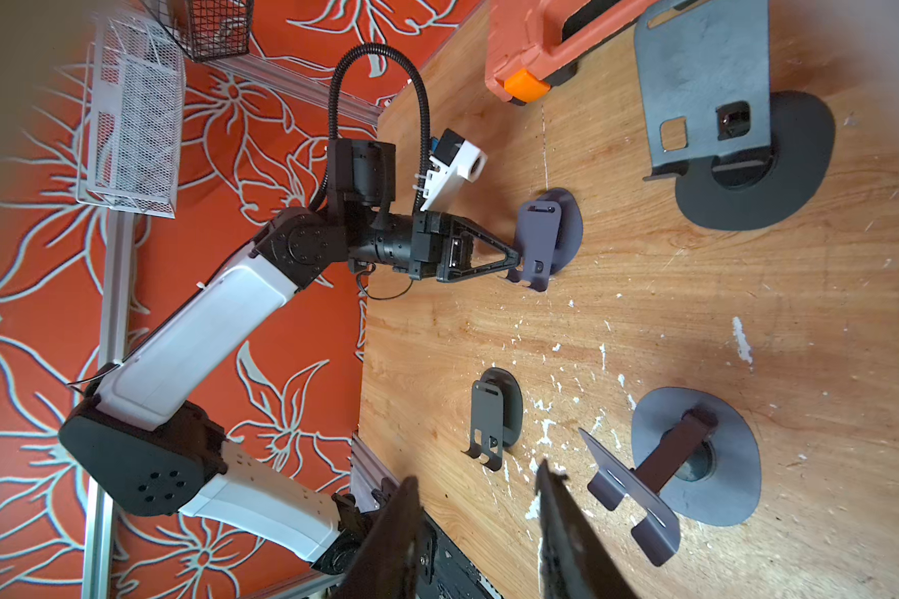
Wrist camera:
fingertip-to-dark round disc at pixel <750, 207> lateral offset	right: 17.5 cm
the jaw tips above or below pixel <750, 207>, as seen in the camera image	below
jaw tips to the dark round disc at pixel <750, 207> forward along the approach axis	16.3 cm
